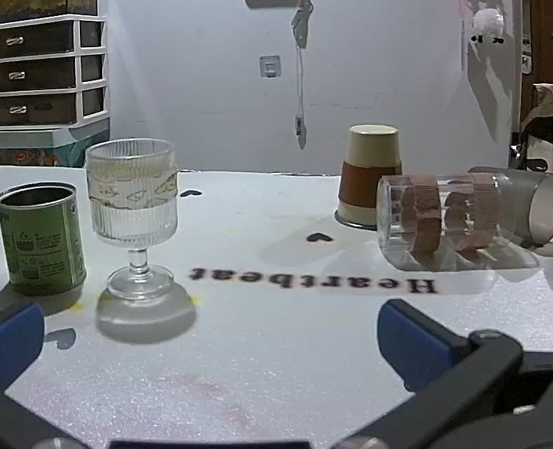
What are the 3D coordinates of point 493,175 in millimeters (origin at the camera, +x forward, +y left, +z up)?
(481, -216, 44)

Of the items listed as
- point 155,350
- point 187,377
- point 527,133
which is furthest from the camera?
point 527,133

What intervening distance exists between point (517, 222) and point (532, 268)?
1.93 inches

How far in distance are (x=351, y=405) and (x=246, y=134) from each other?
1147 millimetres

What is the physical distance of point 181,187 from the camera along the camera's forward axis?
721 millimetres

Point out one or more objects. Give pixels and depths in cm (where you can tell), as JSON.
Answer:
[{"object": "grey cup", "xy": [527, 198], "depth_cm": 47.3}, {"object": "white table", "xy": [274, 361], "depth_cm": 33.9}, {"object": "green tin", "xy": [41, 239], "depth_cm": 39.5}, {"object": "paper cup", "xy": [371, 177]}, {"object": "stemmed ribbed glass", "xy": [135, 222]}, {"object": "clear glass tumbler", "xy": [440, 222]}]

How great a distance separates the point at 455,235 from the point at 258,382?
24.8cm

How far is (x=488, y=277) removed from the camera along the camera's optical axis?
1.454 feet

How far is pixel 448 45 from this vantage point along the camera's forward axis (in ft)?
4.00

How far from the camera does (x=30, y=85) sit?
1.17 meters

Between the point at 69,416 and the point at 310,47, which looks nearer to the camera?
the point at 69,416

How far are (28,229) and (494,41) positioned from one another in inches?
46.93

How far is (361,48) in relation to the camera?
1258 mm

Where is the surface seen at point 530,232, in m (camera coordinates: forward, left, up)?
(0.490, -0.263, -0.013)

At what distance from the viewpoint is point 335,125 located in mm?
1338

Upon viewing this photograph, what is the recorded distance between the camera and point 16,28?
1.13 metres

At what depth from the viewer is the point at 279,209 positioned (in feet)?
2.07

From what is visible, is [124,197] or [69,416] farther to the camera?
[124,197]
